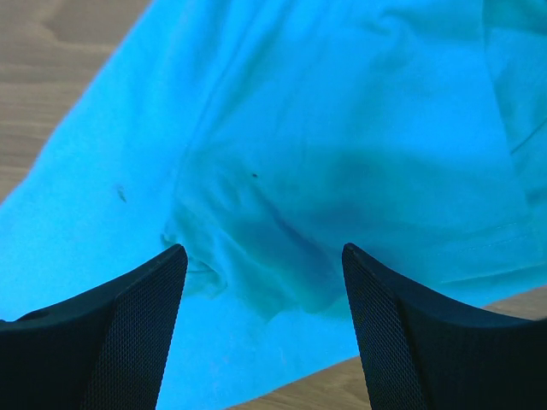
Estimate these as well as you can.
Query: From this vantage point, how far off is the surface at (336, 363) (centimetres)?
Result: 20.5 centimetres
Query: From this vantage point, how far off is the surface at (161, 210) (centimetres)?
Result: 20.2 centimetres
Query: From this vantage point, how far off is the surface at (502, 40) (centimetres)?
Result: 13.3 centimetres
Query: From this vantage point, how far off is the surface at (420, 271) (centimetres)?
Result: 17.0 centimetres
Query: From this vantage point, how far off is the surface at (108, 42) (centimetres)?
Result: 18.1 centimetres
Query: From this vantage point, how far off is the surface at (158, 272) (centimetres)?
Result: 11.4 centimetres
